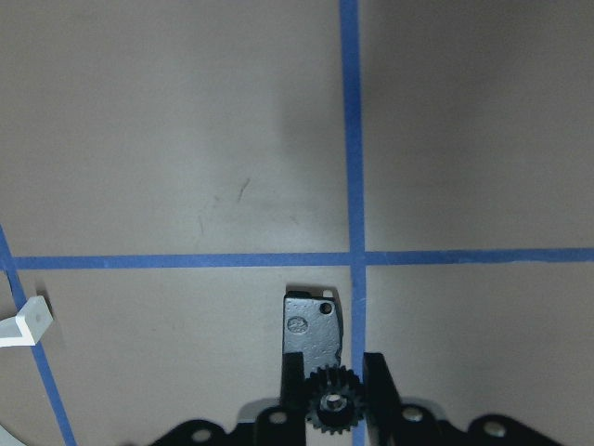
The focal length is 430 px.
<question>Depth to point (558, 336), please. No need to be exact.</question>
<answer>31 centimetres</answer>
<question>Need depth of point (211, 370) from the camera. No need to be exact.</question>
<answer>34 centimetres</answer>
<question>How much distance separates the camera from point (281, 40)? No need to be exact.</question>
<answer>24 centimetres</answer>
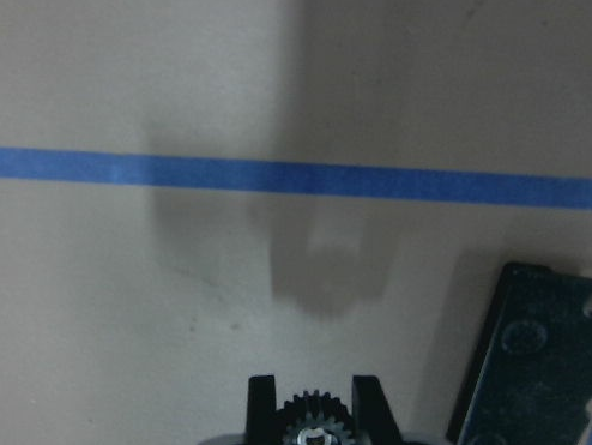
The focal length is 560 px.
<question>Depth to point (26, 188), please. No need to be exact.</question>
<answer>17 centimetres</answer>
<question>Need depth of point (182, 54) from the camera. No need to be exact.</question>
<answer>16 centimetres</answer>
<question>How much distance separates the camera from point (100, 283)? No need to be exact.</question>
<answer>19 centimetres</answer>
